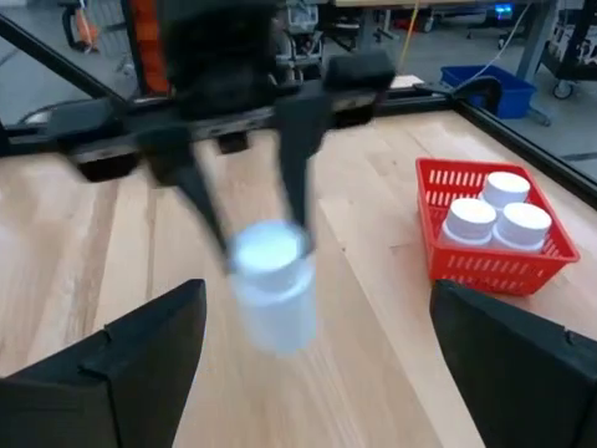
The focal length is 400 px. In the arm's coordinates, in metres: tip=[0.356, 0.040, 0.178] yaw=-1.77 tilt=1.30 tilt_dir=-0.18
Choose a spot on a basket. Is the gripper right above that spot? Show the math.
Basket: at (494, 250)
Spot straight below the gripper: below the image
Gap right in the image ≈ 0.156 m
Gap up in the image ≈ 0.170 m
Image right, in the arm's axes = (cos(yaw), sin(yaw)) = (cos(-1.77), sin(-1.77)) = (-0.198, -0.980)
Image up, in the arm's axes = (-sin(yaw), cos(yaw)) = (0.980, -0.198)
Move = gap right × image right + gap up × image up = 0.156 × (-0.198, -0.980) + 0.170 × (0.980, -0.198) = (0.136, -0.187) m
New position = tip + move = (0.356, 0.040) + (0.136, -0.187) = (0.492, -0.147) m
Length of the move = √(0.136² + (-0.187)²) = 0.231 m
Lined up (within 0.02 m)? 0.231 ≥ 0.02, so no
